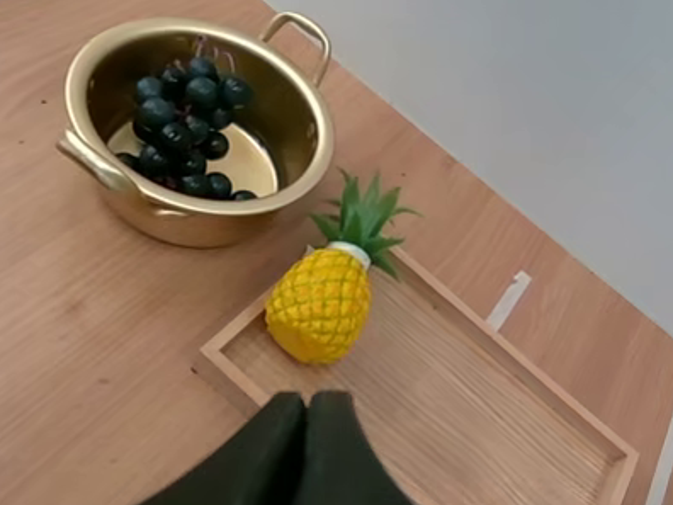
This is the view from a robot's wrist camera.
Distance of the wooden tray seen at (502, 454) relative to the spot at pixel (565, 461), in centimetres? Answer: 4.9
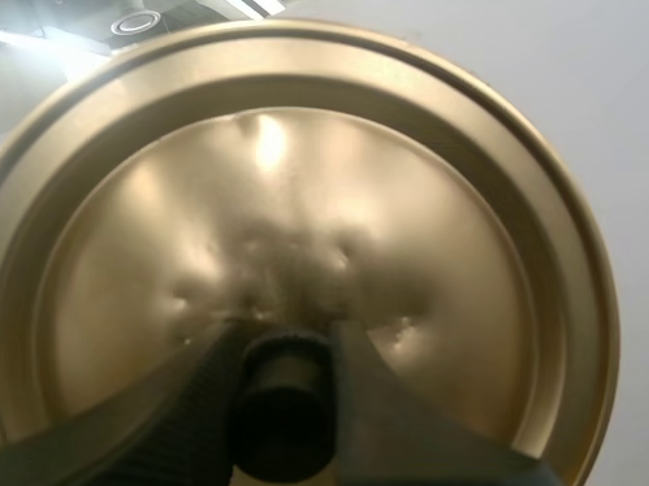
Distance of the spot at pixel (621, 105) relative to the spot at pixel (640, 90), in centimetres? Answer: 1.4
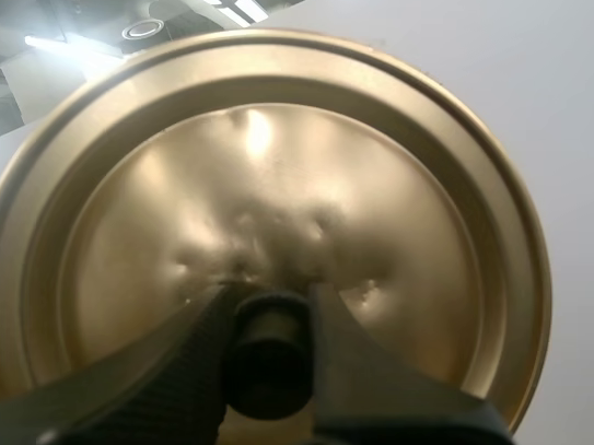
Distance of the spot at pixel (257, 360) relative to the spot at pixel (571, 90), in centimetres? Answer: 29.6
